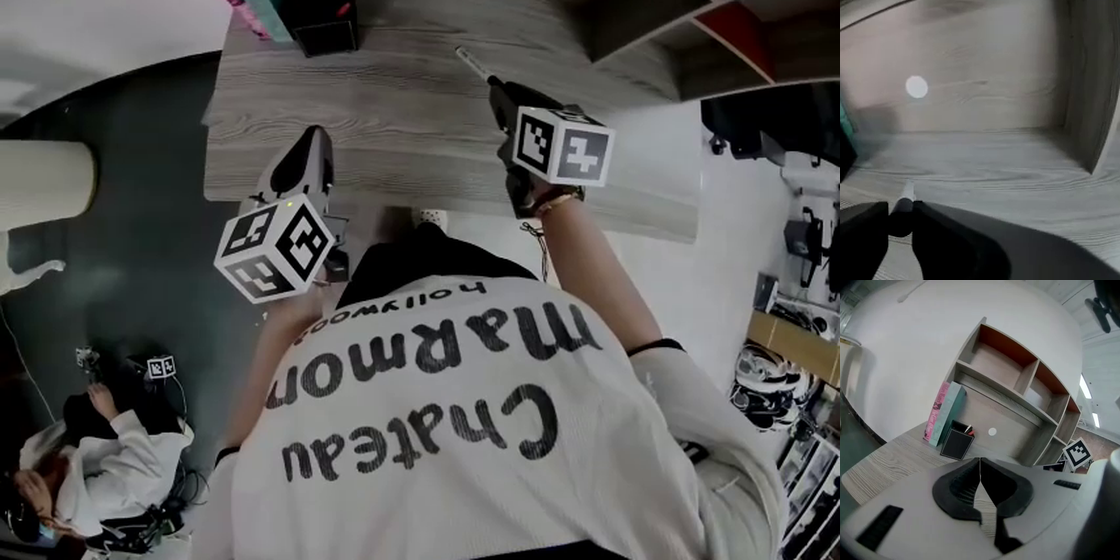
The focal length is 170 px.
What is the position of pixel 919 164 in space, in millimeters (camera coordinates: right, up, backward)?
(-107, -47, -294)

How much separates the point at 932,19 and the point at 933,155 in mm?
251

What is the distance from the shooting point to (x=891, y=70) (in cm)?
29.0

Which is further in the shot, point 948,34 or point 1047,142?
point 1047,142

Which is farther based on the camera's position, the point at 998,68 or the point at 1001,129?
the point at 1001,129

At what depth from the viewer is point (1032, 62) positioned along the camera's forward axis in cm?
29.7

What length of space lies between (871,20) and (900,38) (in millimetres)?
72

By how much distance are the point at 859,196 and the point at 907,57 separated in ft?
0.912

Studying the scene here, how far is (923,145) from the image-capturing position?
1.118ft

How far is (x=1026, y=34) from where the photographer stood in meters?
0.268

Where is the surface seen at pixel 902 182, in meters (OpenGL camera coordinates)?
(-0.125, -0.076, -0.257)

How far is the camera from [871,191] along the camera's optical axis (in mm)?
235

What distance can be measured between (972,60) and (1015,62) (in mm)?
76

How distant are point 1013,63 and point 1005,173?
187 mm

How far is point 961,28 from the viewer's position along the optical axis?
0.255 meters

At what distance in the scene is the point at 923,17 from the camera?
0.237 meters

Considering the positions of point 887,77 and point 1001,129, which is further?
point 1001,129

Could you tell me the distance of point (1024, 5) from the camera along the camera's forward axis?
0.239m

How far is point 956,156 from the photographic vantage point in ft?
1.029

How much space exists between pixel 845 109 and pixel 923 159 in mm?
281

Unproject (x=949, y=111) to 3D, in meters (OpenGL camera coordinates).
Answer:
(-0.062, 0.061, -0.353)
